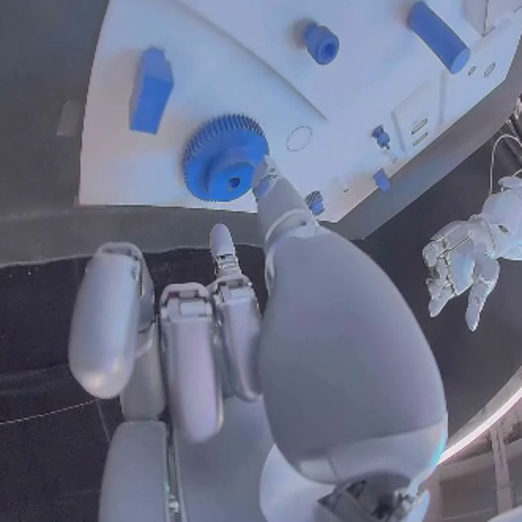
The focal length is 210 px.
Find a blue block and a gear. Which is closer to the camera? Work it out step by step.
Blue block: at (152, 90), depth: about 5.8 cm
Gear: at (226, 156), depth: about 11.8 cm
Depths: 5.8 < 11.8
Closer: blue block
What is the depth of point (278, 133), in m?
0.15
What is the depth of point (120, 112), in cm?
7.5
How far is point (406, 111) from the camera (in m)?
0.17
